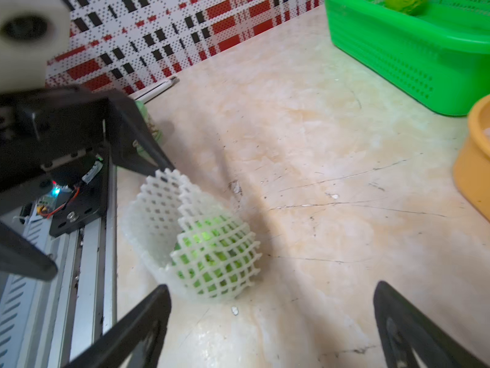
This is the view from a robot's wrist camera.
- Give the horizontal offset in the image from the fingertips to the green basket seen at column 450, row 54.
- 0.179 m right.
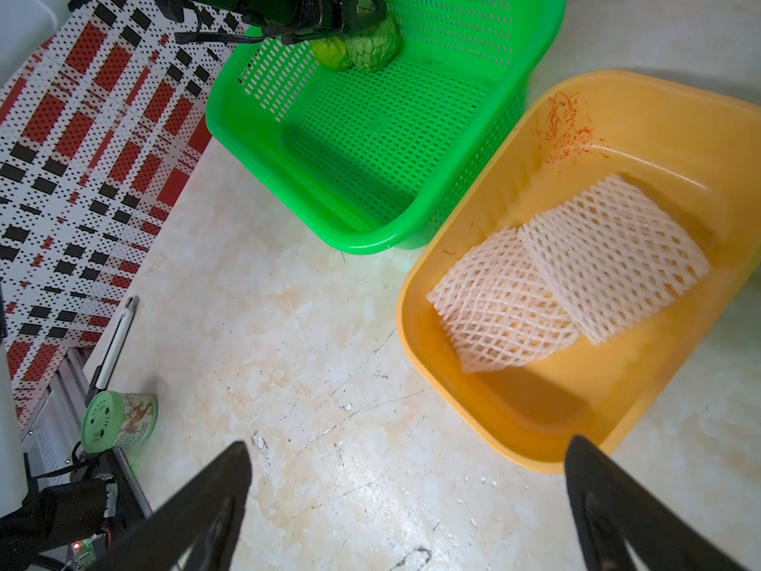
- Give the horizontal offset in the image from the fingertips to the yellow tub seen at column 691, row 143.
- 0.200 m right.
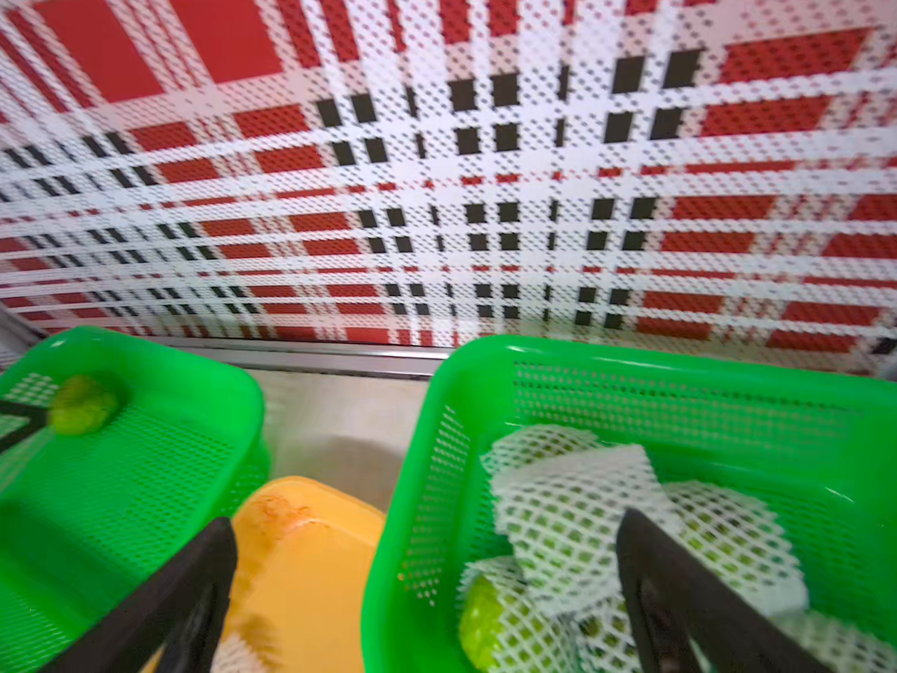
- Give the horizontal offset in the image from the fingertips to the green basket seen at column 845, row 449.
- 0.318 m right.
